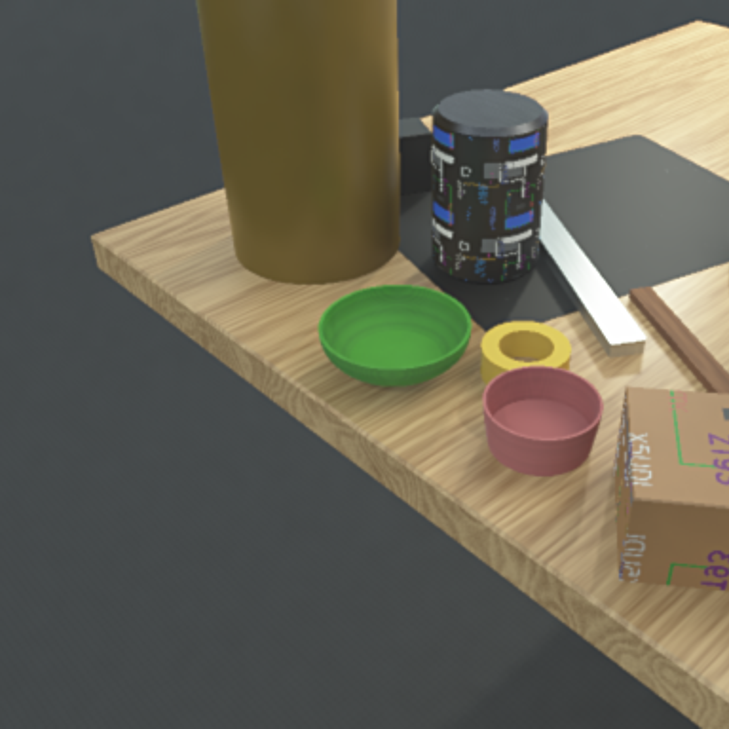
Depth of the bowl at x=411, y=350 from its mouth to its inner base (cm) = 2.3
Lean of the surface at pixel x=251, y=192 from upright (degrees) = 1
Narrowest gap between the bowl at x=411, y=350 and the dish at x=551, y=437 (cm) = 3.1
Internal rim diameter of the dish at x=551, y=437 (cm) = 5.9
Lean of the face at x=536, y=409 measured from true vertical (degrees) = 89
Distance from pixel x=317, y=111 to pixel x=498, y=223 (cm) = 13.2
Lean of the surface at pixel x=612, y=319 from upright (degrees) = 90
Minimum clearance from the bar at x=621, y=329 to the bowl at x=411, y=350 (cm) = 8.2
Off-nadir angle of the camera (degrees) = 54
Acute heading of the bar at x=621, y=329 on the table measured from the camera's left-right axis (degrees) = 80
